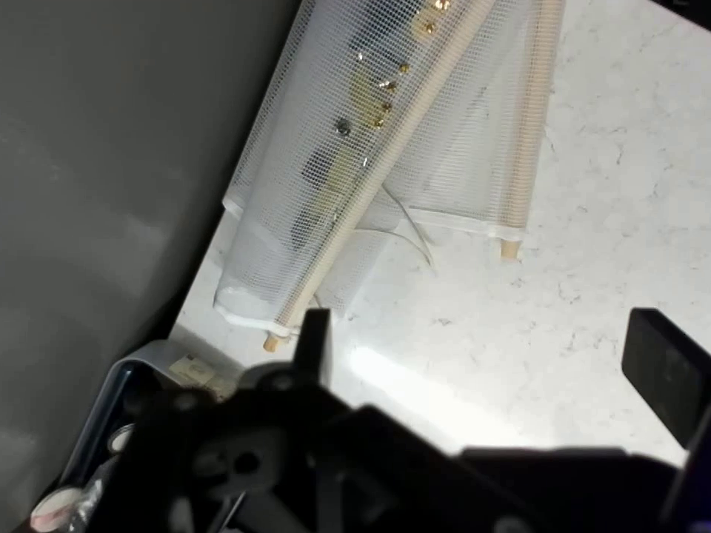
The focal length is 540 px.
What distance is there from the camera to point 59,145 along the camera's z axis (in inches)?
10.40

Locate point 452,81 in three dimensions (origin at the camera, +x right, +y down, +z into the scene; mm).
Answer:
(69, -132, 387)

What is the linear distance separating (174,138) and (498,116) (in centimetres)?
22.1

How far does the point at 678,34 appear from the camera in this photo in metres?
0.344

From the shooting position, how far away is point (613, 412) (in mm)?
409

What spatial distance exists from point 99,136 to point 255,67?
0.151 m

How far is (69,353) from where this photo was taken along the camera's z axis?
1.288 ft

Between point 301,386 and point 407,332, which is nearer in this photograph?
point 301,386

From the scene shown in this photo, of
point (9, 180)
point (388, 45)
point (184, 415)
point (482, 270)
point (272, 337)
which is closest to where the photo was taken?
point (184, 415)

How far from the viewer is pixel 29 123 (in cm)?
23.9

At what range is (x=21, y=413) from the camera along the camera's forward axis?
380 mm

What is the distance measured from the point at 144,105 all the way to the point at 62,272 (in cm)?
11.1

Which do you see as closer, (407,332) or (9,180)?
(9,180)

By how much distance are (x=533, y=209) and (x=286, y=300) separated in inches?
7.93

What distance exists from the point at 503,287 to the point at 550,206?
69mm

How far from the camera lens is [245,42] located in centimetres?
36.9

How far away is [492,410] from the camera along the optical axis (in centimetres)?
43.4

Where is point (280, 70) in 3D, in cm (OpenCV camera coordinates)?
(-5.6, -14.7, 41.0)

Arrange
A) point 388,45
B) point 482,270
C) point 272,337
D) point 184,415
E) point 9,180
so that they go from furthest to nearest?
point 272,337 → point 482,270 → point 388,45 → point 9,180 → point 184,415

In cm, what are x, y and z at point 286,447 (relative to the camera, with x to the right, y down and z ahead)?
(-1.4, 3.6, 10.9)

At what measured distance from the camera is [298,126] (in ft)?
1.355

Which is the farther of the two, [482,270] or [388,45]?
[482,270]

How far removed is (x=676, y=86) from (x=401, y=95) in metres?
0.181
